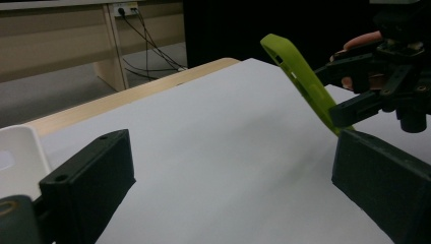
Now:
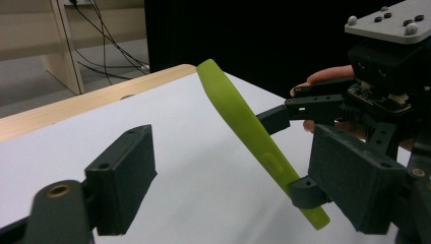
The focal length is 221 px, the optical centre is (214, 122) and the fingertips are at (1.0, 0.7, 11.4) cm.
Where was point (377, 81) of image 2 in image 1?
[396, 35]
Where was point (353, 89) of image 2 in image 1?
[380, 47]
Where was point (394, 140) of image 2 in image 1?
[414, 77]
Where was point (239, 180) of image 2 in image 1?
[285, 138]
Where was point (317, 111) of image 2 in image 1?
[353, 68]
